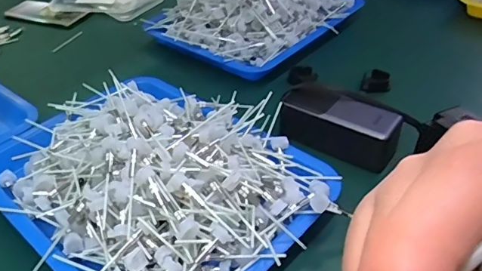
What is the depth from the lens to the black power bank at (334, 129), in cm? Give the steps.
Opposite edges: (282, 100), (397, 145)
Actual size across the line of sight ≈ 14.5 cm
Size in pixels = √((397 - 282)² + (145 - 100)²) = 123 px
Focal length ≈ 450 px
Depth = focal length · actual size / size in pixels = 450 · 14.5 / 123 = 53.0 cm
